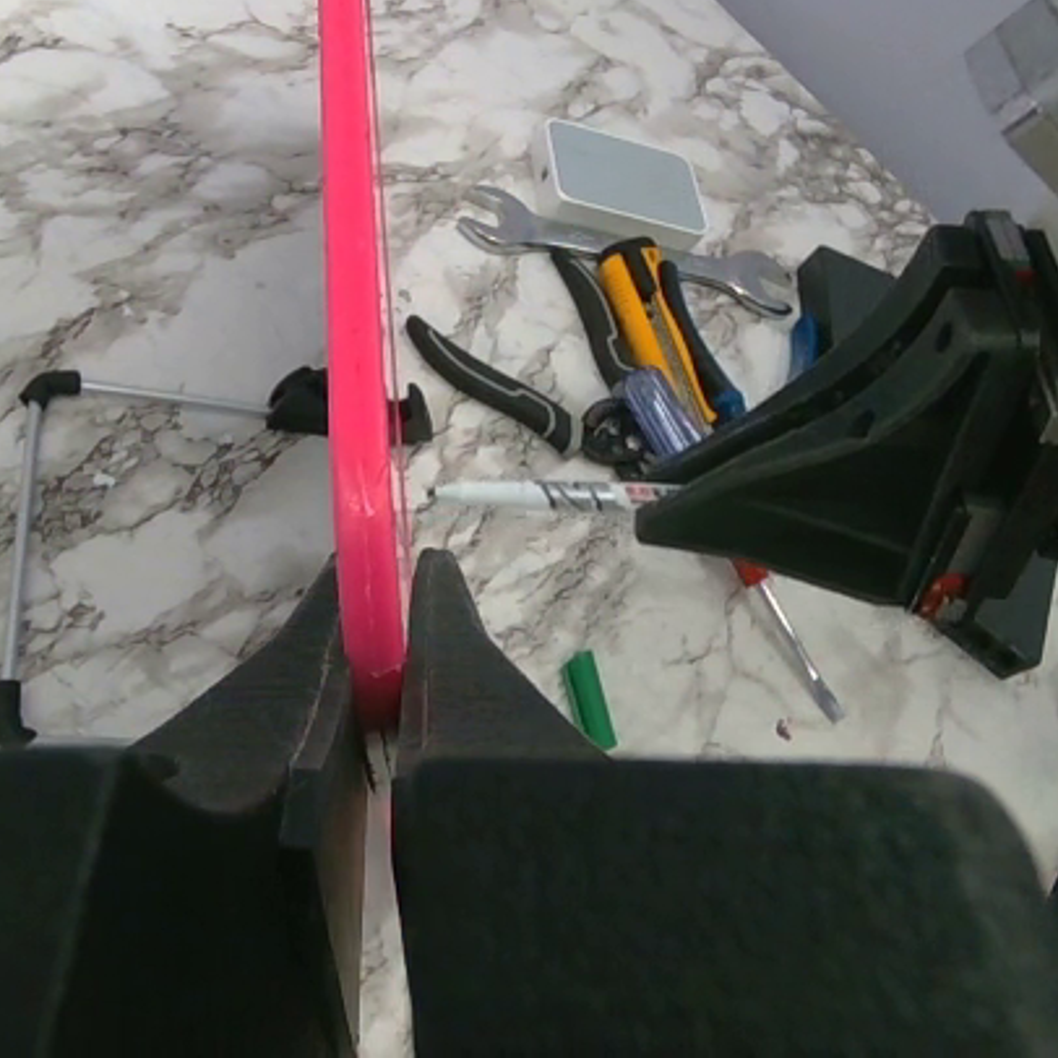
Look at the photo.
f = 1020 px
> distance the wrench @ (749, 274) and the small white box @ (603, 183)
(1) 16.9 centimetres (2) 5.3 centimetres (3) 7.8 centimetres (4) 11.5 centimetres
(4) 11.5 centimetres
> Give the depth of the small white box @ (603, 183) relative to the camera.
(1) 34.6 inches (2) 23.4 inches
(2) 23.4 inches
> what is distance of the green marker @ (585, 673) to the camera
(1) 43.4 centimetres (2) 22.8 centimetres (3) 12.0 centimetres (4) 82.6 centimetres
(1) 43.4 centimetres
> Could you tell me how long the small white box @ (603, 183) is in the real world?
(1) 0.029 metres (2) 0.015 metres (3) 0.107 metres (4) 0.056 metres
(3) 0.107 metres
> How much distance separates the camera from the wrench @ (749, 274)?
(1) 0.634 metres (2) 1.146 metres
(1) 0.634 metres
